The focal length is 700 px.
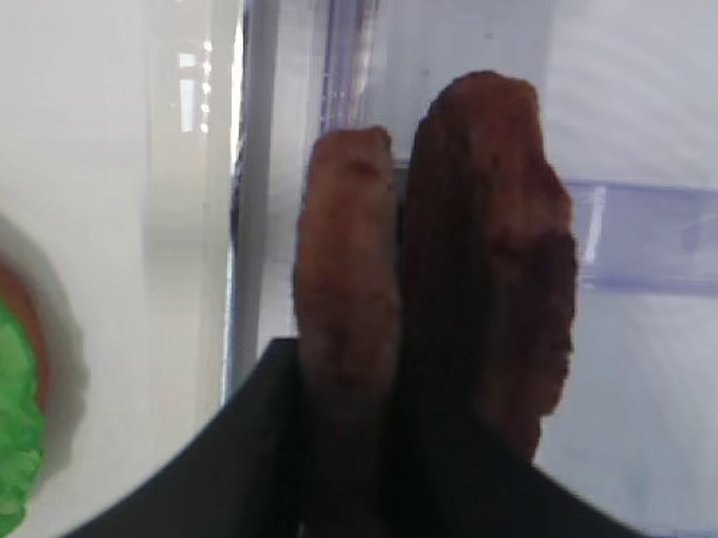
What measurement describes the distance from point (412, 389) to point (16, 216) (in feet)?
0.475

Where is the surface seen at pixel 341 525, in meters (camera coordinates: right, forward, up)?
(-0.002, 0.102, -0.036)

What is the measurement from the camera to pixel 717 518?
0.261 m

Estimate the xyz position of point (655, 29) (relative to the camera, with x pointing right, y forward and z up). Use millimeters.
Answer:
(84, 201, 68)

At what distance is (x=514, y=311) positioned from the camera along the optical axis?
119mm

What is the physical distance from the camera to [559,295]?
11.8 centimetres

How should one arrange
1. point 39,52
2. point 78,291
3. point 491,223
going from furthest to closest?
1. point 78,291
2. point 39,52
3. point 491,223

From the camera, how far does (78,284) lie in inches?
8.02

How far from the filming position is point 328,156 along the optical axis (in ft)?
0.371

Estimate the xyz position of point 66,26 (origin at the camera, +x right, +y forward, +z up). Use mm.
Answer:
(-76, 180, 63)

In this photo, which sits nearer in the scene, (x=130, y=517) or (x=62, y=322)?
(x=130, y=517)

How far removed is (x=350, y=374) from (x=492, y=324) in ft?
0.117

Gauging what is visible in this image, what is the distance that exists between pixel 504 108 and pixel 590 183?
9.0 cm

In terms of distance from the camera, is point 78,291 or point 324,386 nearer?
point 324,386

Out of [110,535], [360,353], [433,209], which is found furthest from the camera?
[433,209]

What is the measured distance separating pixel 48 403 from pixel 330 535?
14.4 cm

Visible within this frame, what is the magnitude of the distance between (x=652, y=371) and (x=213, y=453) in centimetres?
19.4

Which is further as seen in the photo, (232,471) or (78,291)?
(78,291)

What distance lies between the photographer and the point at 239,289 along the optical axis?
21.1cm

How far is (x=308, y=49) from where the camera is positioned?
0.192m

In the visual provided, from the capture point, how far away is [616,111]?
207 mm

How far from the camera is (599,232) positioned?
21.9 centimetres

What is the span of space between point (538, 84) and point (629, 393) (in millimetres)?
109
